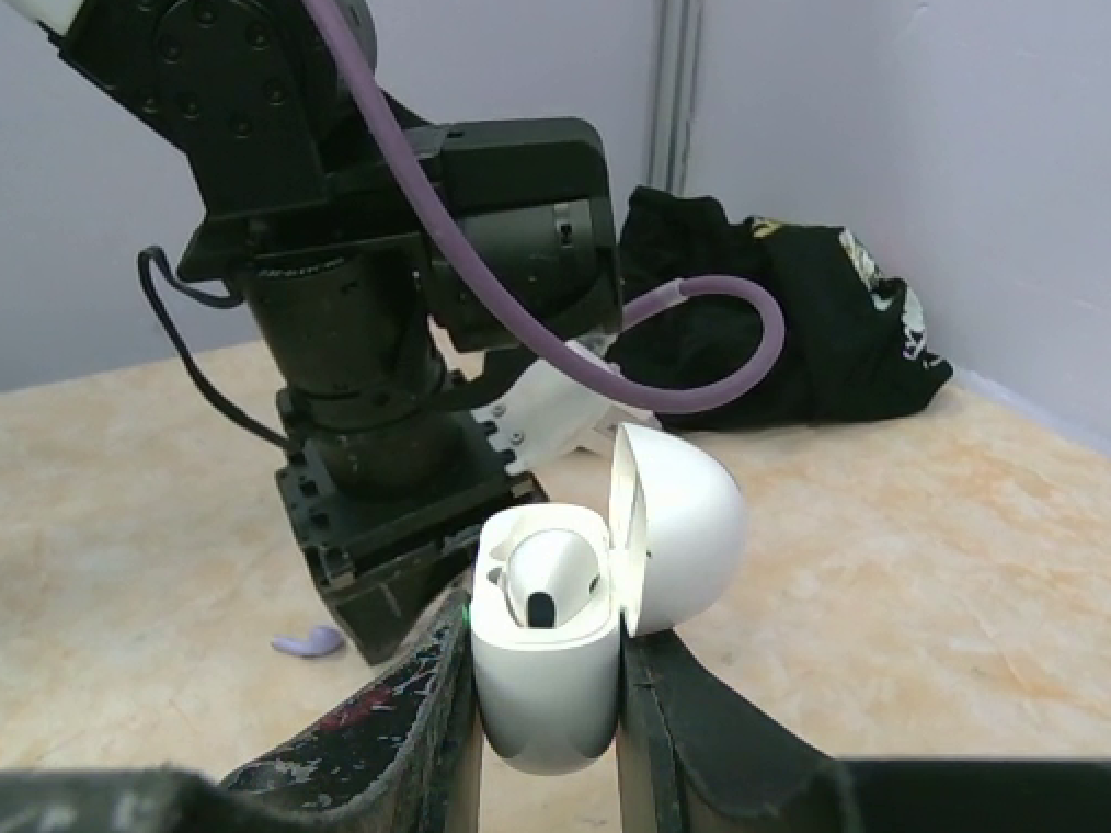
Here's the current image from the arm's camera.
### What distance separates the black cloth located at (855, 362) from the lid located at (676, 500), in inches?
That's roughly 20.7in.

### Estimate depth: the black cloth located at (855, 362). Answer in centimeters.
It's roughly 60.0cm from the lens.

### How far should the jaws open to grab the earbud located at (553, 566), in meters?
About 0.014m, judging by the image.

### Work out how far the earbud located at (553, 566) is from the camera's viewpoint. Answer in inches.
Maybe 4.6in.

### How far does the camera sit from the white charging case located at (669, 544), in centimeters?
It's roughly 11.1cm from the lens.

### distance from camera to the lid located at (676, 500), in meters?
About 0.114m from the camera.

